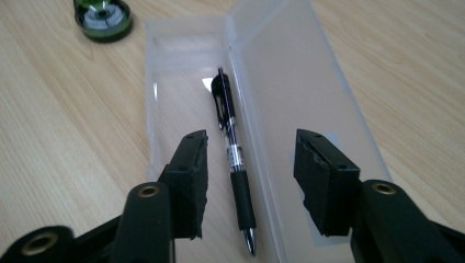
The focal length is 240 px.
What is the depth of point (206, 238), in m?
0.157
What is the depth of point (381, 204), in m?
0.061
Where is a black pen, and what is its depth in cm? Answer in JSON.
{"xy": [219, 83], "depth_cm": 19.7}
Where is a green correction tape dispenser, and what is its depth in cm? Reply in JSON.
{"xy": [102, 15], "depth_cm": 21.8}
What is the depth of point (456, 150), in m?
0.199
